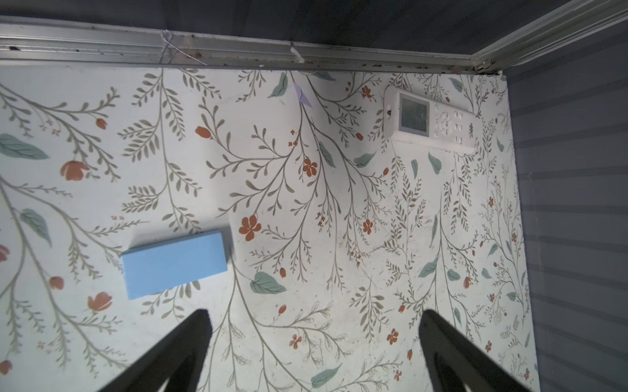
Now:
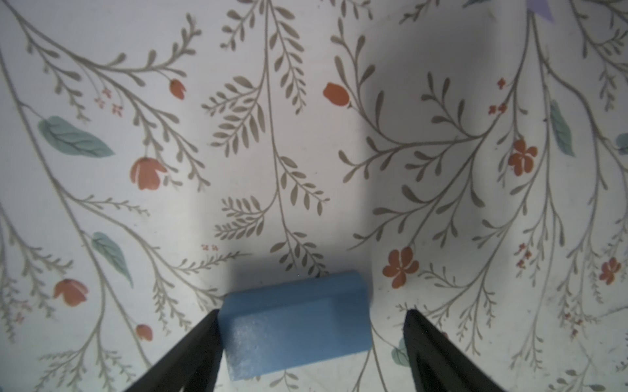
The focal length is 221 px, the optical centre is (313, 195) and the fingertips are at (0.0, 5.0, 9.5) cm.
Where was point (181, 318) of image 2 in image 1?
[90, 269]
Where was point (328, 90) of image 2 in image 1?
[198, 129]
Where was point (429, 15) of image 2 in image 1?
[251, 99]
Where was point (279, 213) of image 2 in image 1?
[168, 196]
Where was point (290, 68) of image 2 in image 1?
[175, 118]
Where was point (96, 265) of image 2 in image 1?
[21, 232]
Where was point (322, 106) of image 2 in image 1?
[195, 137]
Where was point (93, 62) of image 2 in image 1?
[42, 105]
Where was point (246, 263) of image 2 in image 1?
[144, 228]
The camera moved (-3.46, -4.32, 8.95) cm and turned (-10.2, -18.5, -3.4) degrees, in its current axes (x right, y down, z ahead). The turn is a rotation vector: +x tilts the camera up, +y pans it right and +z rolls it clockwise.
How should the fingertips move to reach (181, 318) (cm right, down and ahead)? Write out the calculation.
Match in image 1: (90, 269)
Lens distortion: small
Corrected for the turn = (90, 269) rotated by (10.2, 18.5, 3.4) degrees = (204, 208)
Disparity in y = 208 - 318 = -110 px
Pixels from centre = 208 - 195 = 13 px
Depth = (focal length * move down - pixels from centre * move ahead) / disparity = (221 * (-4.32) - 13 * 8.95) / (-110) = (-954.72 - 116.35) / (-110) = -1071.07 / (-110) = 9.7 cm
Right of the camera ≈ -5.9 cm
Down from the camera ≈ 5.1 cm
From the fingertips = (right, down, depth) - fingertips = (-5.9, 5.1, 9.7) - (0.0, 5.0, 9.5) = (-5.9, 0.1, 0.2) cm
Is that point where the fingertips would close? no
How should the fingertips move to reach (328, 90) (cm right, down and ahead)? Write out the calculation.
Match in image 1: (198, 129)
Lens distortion: small
Corrected for the turn = (198, 129) rotated by (10.2, 18.5, 3.4) degrees = (278, 88)
Disparity in x = 278 - 328 = -50 px
Pixels from centre = 278 - 313 = -35 px
Depth = (focal length * move right - pixels from centre * move ahead) / disparity = (221 * (-3.46) - (-35) * 8.95) / (-50) = (-764.66 - (-313.25)) / (-50) = -451.41 / (-50) = 9.0 cm
Right of the camera ≈ 0.6 cm
Down from the camera ≈ -4.0 cm
From the fingertips = (right, down, depth) - fingertips = (0.6, -4.0, 9.0) - (0.0, 5.0, 9.5) = (0.6, -9.0, -0.5) cm
Is that point where the fingertips would close? no
